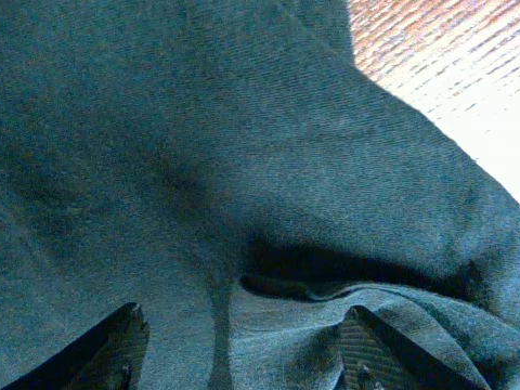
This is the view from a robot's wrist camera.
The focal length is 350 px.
To center on the dark garment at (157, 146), the arm must translate left.
The forward distance from the fingertips along the gripper's axis to the dark garment is 30 mm.
Aligning the fingers with the dark garment, as seen in the wrist camera, takes a vertical move of 40 mm up.
